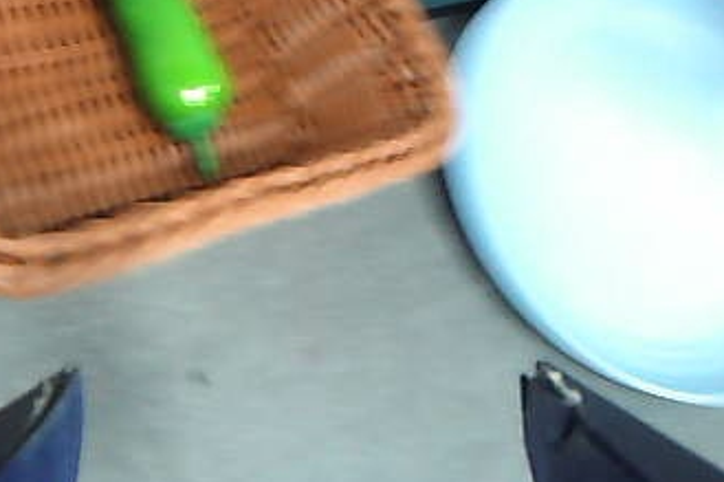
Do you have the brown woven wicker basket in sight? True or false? true
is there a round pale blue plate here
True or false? true
